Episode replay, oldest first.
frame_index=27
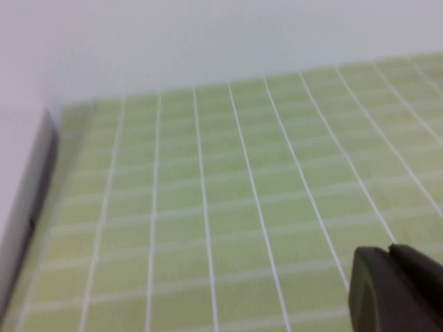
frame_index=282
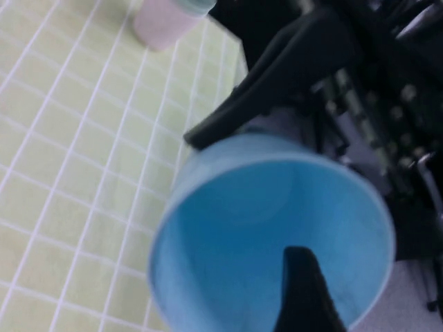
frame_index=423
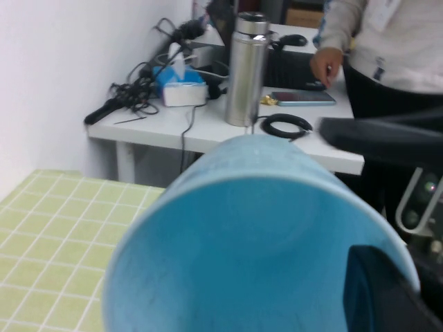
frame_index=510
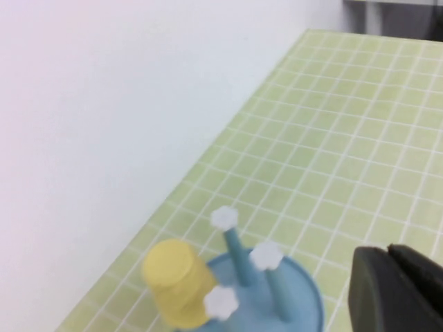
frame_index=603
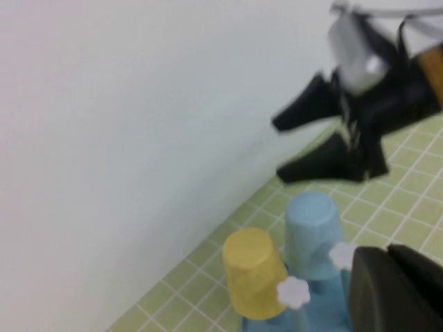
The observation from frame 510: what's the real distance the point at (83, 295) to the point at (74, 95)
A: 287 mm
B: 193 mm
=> A
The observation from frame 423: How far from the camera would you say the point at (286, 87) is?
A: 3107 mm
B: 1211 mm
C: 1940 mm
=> B
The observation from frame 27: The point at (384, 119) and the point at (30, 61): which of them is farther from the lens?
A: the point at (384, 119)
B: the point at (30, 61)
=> B
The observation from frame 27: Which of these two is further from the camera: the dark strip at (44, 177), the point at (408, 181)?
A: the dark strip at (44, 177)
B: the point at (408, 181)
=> A
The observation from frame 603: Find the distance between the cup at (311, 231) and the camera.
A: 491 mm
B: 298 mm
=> A
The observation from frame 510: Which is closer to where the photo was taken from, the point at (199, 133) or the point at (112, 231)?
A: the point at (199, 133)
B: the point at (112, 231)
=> B
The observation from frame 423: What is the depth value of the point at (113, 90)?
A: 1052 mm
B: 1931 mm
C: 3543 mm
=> A
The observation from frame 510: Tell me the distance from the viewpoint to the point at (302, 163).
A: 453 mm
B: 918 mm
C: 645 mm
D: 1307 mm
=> C
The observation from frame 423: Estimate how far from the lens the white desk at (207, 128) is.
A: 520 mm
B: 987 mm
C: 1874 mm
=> B
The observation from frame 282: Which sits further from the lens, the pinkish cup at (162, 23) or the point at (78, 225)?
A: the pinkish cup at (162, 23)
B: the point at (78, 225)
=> A
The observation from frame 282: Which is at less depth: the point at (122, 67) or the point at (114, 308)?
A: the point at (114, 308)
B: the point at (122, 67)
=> A
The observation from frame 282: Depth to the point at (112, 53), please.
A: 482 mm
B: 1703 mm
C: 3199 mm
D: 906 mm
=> A
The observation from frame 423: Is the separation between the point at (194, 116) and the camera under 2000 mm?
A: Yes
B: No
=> A
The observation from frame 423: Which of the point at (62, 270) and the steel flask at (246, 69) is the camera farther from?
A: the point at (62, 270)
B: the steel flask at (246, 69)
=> B
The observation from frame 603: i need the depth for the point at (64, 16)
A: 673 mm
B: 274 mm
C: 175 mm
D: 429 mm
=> D
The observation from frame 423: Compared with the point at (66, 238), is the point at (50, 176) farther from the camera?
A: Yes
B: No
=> A
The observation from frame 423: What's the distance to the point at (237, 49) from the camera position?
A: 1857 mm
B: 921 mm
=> B
